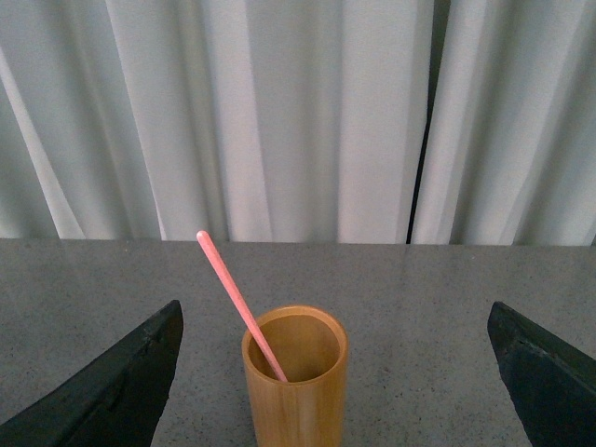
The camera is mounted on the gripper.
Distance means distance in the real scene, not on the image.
Input: Point column 431, row 196 from point column 251, row 388, distance?
Output: Straight line: 18 inches.
Input: Does the gap between the lens and point column 426, row 203 exceed 20 inches?
Output: Yes.
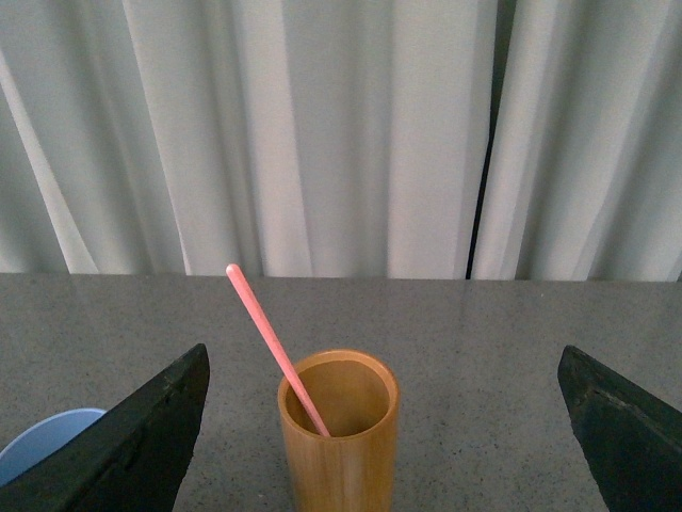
Input: Point column 55, row 254 from point column 388, row 287, distance?
Output: Straight line: 21 inches.
Input: Does the gap between the lens and point column 6, row 229 exceed 40 inches?
Output: No.
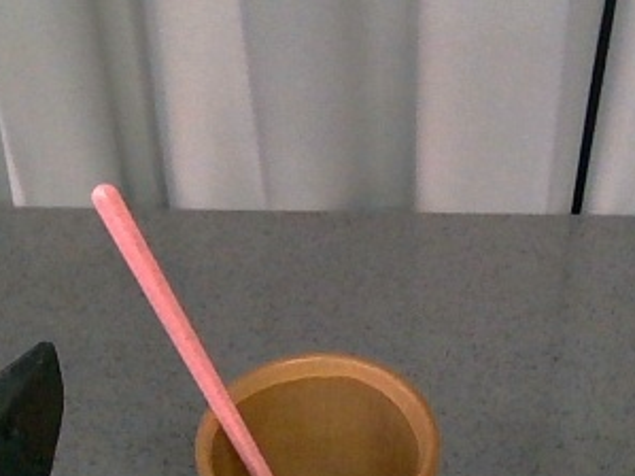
Input: Point column 430, row 3 from point column 151, row 100, distance?
Output: Straight line: 9 inches.
Input: Does the gap between the lens and point column 430, row 3 exceed 10 inches?
Output: Yes.
